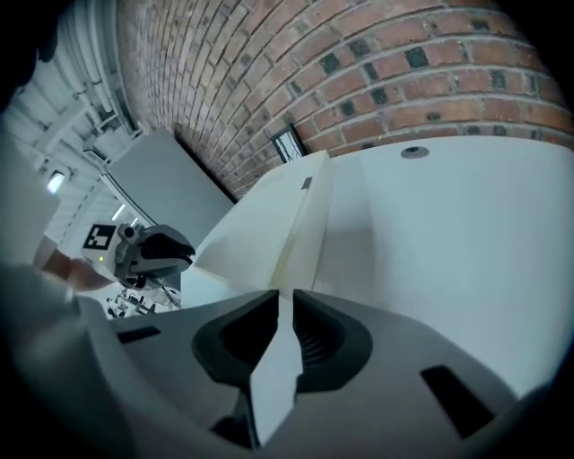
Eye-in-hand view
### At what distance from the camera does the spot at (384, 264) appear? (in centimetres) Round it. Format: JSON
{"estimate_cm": 12}

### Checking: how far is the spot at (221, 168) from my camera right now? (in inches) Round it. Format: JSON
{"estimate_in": 34}

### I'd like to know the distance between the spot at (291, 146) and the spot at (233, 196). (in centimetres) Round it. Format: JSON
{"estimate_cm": 84}

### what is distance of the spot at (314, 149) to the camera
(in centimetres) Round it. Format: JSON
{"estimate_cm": 41}

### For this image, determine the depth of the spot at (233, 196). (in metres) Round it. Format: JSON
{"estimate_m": 1.12}

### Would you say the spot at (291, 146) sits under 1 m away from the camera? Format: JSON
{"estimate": true}

